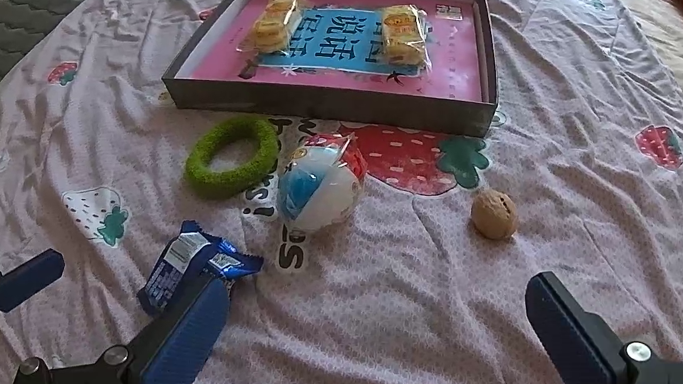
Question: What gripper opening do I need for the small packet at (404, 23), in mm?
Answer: About 41 mm.

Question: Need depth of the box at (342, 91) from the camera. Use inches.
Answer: About 10.8 in.

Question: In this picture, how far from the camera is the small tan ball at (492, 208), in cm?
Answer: About 22.0 cm.

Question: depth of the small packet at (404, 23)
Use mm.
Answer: About 333 mm.

